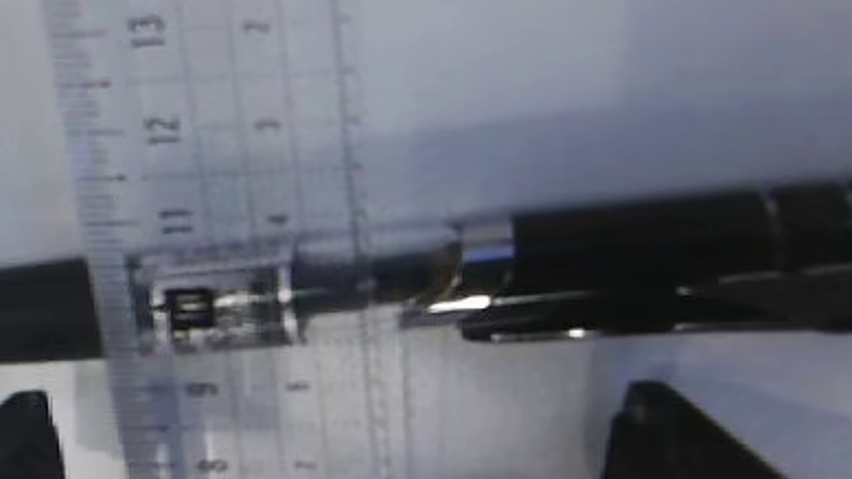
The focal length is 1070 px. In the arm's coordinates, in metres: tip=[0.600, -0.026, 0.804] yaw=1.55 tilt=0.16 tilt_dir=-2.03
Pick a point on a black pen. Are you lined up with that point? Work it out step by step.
Black pen: at (355, 283)
Going straight down, the gripper lands at: (327, 417)
Gap right in the picture ≈ 0.003 m
Gap up in the picture ≈ 0.017 m
Picture right, in the arm's axes = (cos(yaw), sin(yaw)) = (cos(1.55), sin(1.55)) = (0.021, 1.000)
Picture up, in the arm's axes = (-sin(yaw), cos(yaw)) = (-1.000, 0.021)
Move = gap right × picture right + gap up × picture up = 0.003 × (0.021, 1.000) + 0.017 × (-1.000, 0.021) = (-0.017, 0.003) m
Target = tip + move = (0.600, -0.026) + (-0.017, 0.003) = (0.583, -0.023) m
Distance to move = √((-0.017)² + 0.003²) = 0.017 m
Lined up (within 0.02 m)? 0.017 < 0.02, so yes
